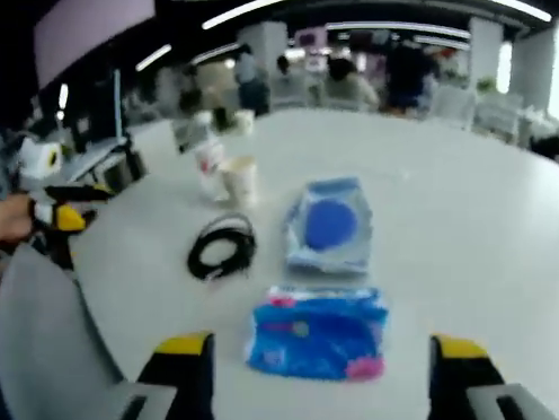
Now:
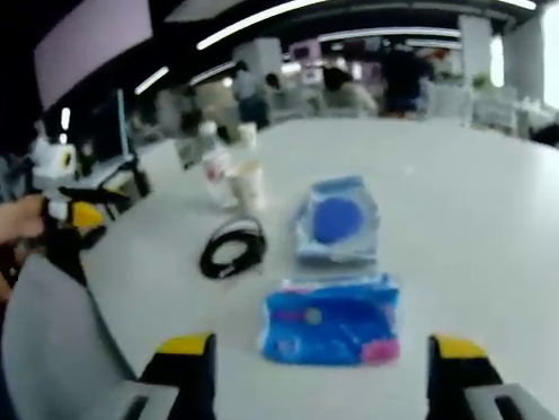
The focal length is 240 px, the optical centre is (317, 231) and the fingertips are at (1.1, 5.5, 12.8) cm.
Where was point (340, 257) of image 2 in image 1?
[330, 268]
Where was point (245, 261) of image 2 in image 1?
[233, 263]
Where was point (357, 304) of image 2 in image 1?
[344, 320]
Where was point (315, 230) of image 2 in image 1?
[306, 235]
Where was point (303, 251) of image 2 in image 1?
[293, 257]
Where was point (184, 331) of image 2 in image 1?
[175, 332]
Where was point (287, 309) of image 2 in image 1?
[274, 321]
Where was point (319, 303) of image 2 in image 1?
[306, 316]
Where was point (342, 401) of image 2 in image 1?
[325, 414]
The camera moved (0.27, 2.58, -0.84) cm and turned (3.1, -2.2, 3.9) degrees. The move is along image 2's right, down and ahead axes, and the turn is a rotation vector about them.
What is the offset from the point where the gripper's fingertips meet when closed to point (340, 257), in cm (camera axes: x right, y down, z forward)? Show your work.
Match in image 1: (330, 268)
Lens distortion: small
With the camera's turn undone = (330, 268) rotated by (-3.1, 2.2, -3.9) degrees = (342, 280)
Parallax in y = 280 - 257 = 23 px
Pixels from centre = 280 - 231 = 49 px
Depth = (focal length * move down - pixels from centre * move ahead) / parallax = (240 * 2.58 - 49 * (-0.84)) / 23 = (619.2 - (-41.16)) / 23 = 660.36 / 23 = 28.7 cm
Right of the camera = (x - centre x) * depth / focal length = (340 - 317) * 28.7 / 240 = 2.8 cm
Down from the camera = (y - centre y) * depth / focal length = (257 - 231) * 28.7 / 240 = 3.1 cm
Offset = (right, down, depth) - fingertips = (2.8, 3.1, 28.7) - (1.1, 5.5, 12.8) = (1.7, -2.4, 15.9) cm
Is that point where the fingertips would close? no
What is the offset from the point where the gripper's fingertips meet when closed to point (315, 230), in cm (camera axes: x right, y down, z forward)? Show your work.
Match in image 1: (306, 235)
Lens distortion: small
With the camera's turn undone = (306, 235) rotated by (-3.1, 2.2, -3.9) degrees = (316, 248)
Parallax in y = 248 - 230 = 18 px
Pixels from centre = 248 - 231 = 17 px
Depth = (focal length * move down - pixels from centre * move ahead) / parallax = (240 * 2.58 - 17 * (-0.84)) / 18 = (619.2 - (-14.28)) / 18 = 633.48 / 18 = 35.2 cm
Right of the camera = (x - centre x) * depth / focal length = (315 - 317) * 35.2 / 240 = -0.3 cm
Down from the camera = (y - centre y) * depth / focal length = (230 - 231) * 35.2 / 240 = -0.1 cm
Offset = (right, down, depth) - fingertips = (-0.3, -0.1, 35.2) - (1.1, 5.5, 12.8) = (-1.4, -5.6, 22.4) cm
Is that point where the fingertips would close? no
